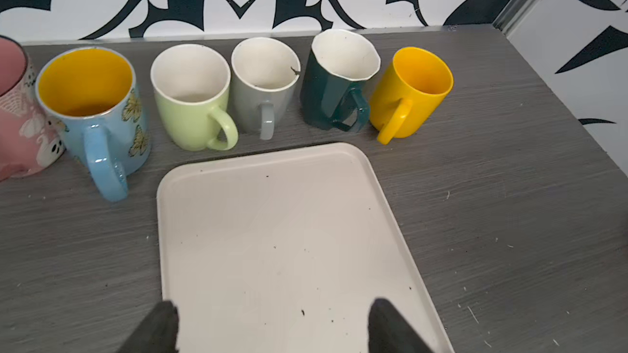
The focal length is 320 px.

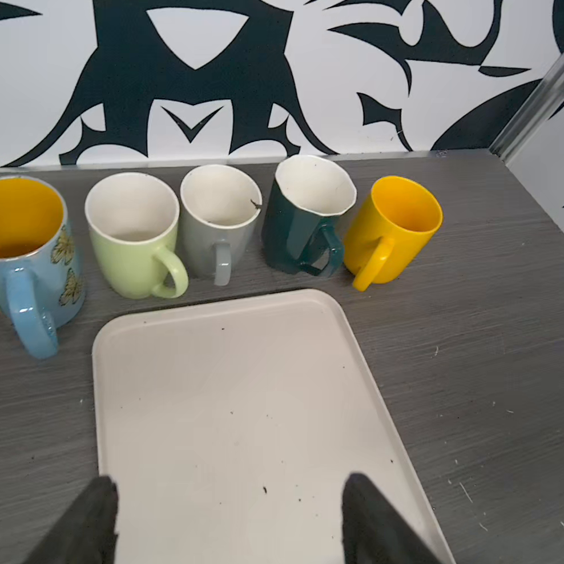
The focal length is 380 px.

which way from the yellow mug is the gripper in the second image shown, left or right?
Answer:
Left
